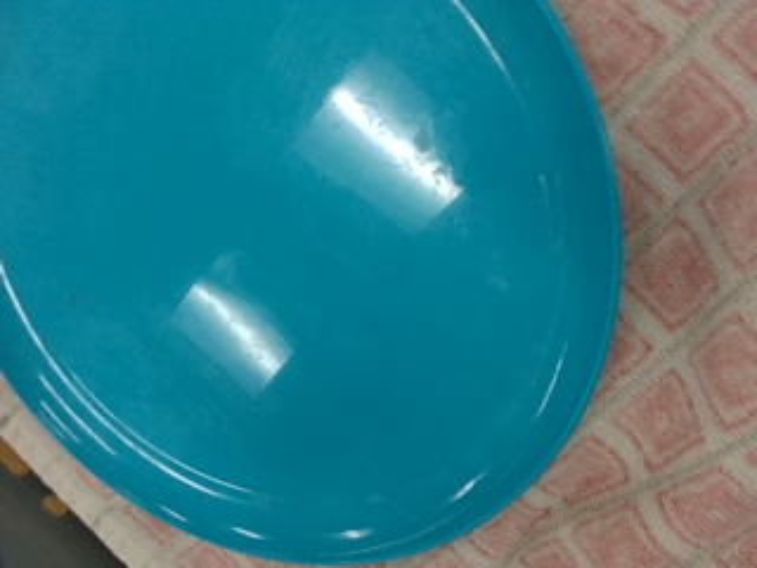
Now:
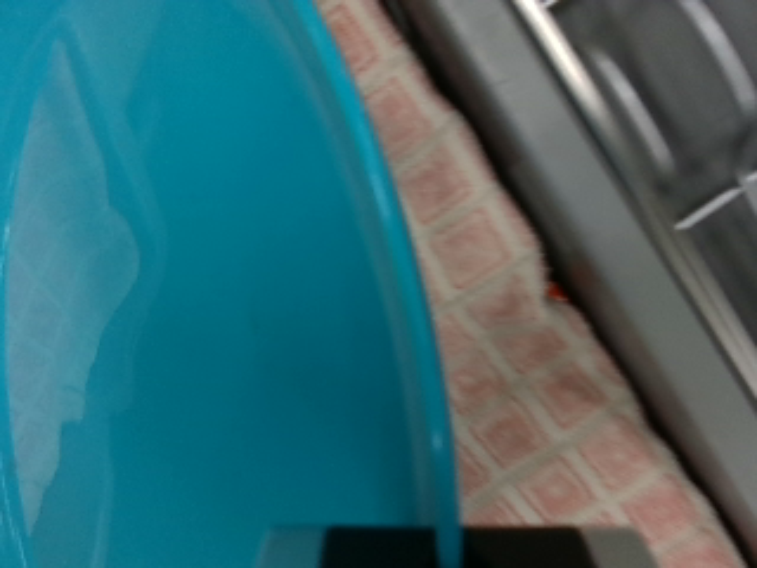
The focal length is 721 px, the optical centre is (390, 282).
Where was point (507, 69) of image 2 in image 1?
out of view
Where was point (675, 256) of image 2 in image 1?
out of view
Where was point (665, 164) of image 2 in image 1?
out of view
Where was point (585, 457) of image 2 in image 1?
out of view
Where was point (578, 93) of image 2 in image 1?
out of view
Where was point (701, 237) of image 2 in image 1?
out of view
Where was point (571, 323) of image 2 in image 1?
out of view
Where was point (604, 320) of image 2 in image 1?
out of view
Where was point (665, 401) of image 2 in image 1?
out of view
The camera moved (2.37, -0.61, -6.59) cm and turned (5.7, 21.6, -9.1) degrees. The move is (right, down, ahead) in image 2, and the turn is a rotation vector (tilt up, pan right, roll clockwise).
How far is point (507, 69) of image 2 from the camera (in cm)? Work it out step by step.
Same point in image 1: out of view, so can't triangulate
Depth by eye: about 18.3 cm
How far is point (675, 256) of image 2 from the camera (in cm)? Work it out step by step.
Same point in image 1: out of view, so can't triangulate
Depth by eye: about 19.1 cm
